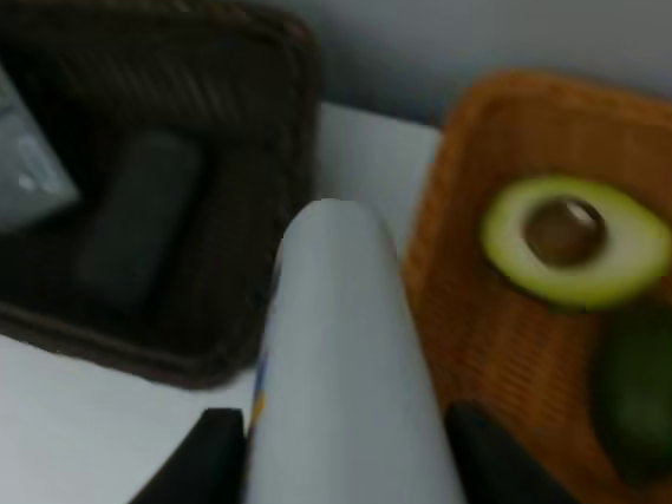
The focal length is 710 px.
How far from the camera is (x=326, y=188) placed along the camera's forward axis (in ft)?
1.43

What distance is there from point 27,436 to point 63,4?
26.3 cm

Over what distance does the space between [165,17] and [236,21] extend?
46 mm

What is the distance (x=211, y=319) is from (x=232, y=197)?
7.9 centimetres

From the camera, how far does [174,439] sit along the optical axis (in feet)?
1.37

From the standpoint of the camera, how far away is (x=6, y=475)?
43.4 centimetres

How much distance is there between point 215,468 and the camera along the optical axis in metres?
0.09

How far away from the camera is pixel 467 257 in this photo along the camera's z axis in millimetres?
375

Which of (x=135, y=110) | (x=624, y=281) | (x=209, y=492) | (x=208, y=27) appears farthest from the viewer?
(x=135, y=110)

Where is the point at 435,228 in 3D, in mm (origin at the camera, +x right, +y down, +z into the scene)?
(49, -12, 351)

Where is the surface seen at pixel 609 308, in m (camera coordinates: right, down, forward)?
(0.130, 0.027, 0.342)

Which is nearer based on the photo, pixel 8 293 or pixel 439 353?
pixel 439 353

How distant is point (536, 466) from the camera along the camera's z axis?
0.09 meters

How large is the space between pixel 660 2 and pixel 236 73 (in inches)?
8.88

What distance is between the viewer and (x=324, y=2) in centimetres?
41.6

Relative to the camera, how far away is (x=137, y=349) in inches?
13.31

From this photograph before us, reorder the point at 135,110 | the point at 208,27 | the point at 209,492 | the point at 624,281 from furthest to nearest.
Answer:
the point at 135,110
the point at 208,27
the point at 624,281
the point at 209,492

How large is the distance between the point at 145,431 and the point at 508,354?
8.51 inches

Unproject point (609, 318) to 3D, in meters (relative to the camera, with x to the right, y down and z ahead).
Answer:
(0.132, 0.032, 0.349)

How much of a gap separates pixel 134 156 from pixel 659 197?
30.4 cm

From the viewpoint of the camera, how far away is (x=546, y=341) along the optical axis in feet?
1.22

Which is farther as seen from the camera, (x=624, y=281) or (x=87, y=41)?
(x=87, y=41)

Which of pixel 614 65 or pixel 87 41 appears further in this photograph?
pixel 87 41
